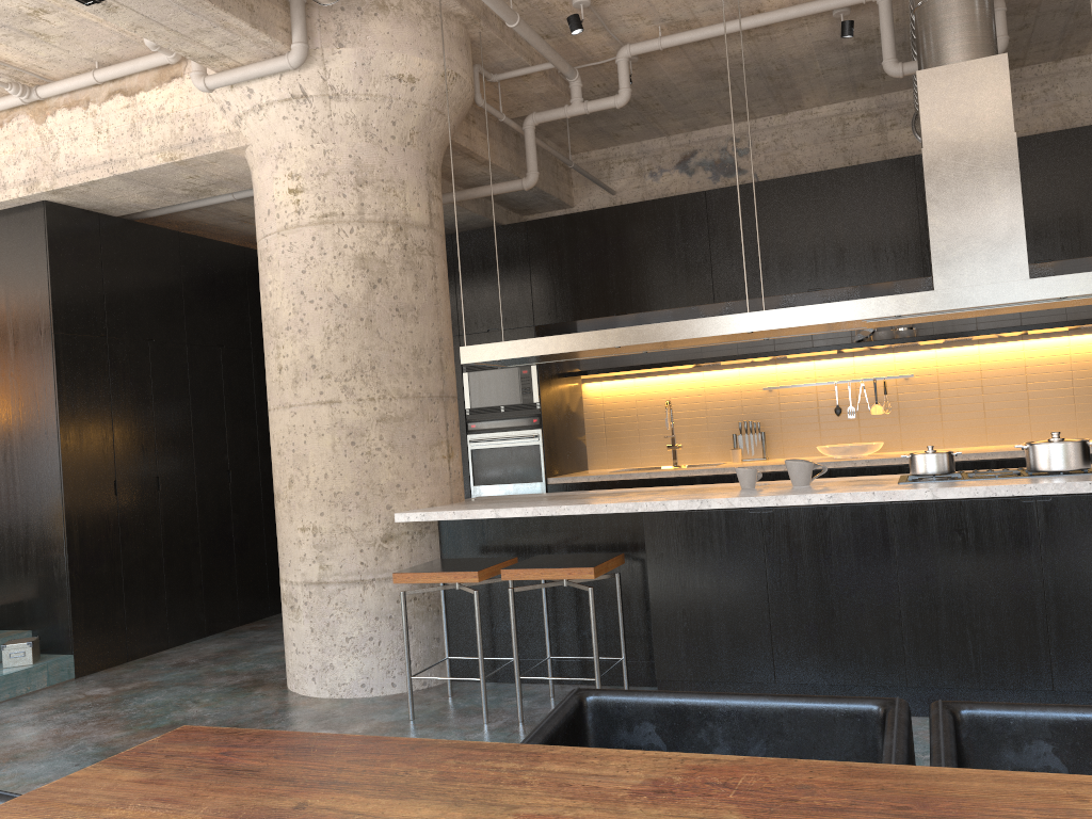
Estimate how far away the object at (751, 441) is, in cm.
780.7
